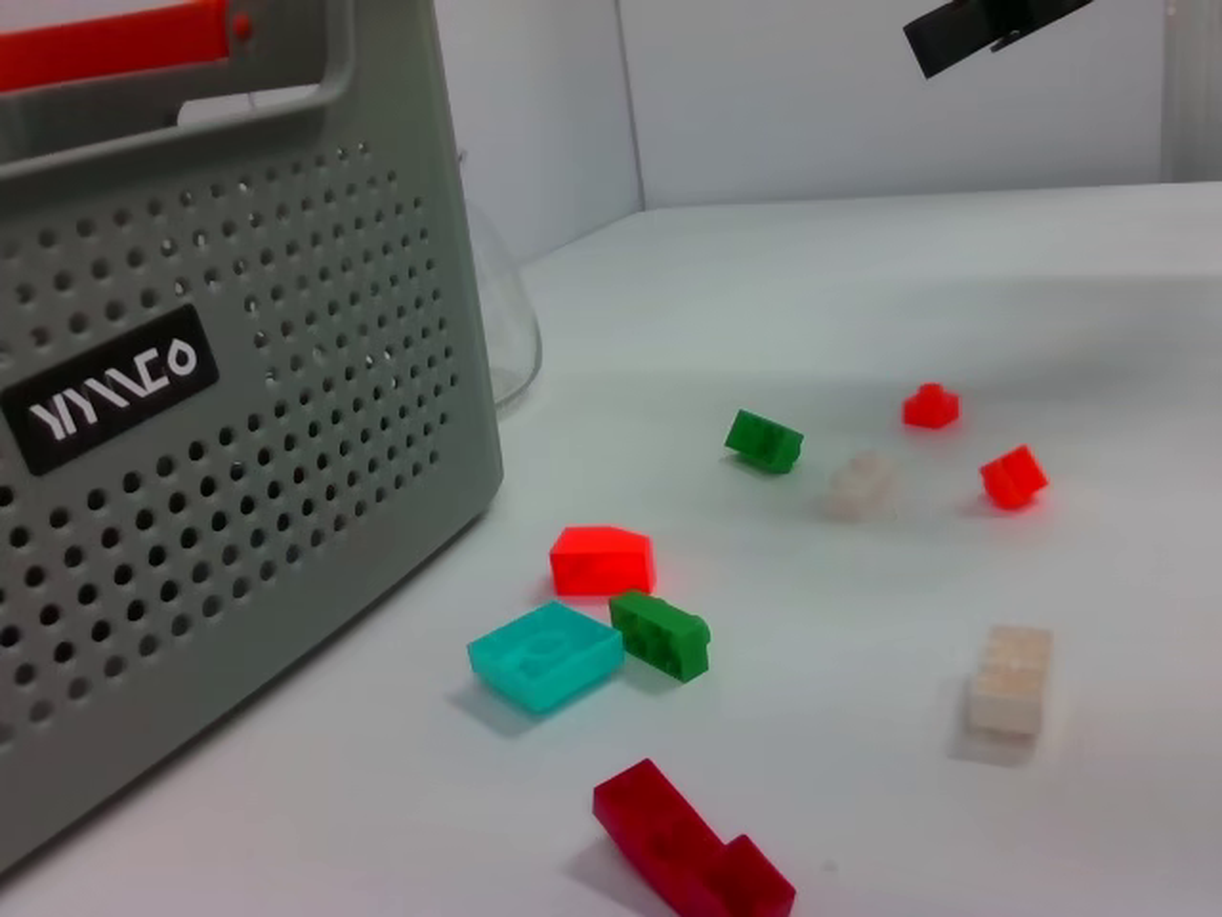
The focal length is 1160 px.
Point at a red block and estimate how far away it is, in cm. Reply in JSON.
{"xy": [596, 558], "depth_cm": 36.7}
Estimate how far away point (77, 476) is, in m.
0.278
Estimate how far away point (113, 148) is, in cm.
27.2
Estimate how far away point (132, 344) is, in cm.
28.8
